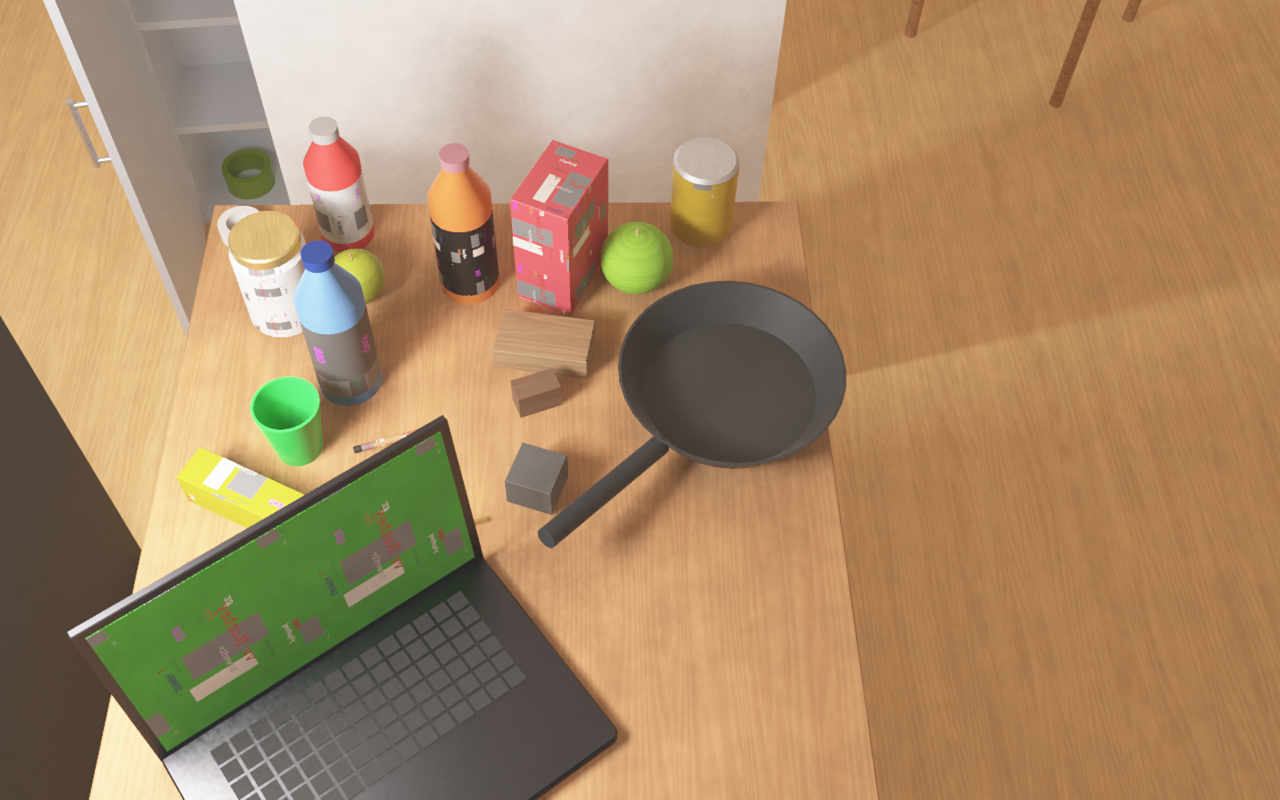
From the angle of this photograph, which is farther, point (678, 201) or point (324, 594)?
point (678, 201)

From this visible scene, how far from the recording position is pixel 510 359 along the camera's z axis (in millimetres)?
1406

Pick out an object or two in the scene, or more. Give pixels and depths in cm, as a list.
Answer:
- block (536, 478): 129.5 cm
- bottle (336, 328): 128.4 cm

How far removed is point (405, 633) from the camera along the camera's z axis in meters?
1.23

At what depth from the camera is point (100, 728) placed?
2.05 metres

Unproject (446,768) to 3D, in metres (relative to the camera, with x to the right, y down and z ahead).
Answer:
(-0.171, 0.325, 1.156)

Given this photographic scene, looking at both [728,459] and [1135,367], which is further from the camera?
[1135,367]

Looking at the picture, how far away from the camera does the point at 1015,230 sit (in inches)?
107.72

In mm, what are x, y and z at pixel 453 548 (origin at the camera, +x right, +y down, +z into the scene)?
(-176, 140, 1237)

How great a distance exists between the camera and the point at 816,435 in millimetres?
1327

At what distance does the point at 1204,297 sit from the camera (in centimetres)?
264.3

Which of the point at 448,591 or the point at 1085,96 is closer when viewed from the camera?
the point at 448,591

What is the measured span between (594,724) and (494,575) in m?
0.18

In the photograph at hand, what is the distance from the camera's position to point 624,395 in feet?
4.43

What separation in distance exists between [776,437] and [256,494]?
1.733 feet

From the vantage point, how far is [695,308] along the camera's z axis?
144.7 centimetres

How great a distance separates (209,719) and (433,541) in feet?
0.82

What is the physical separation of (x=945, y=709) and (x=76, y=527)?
1.39m
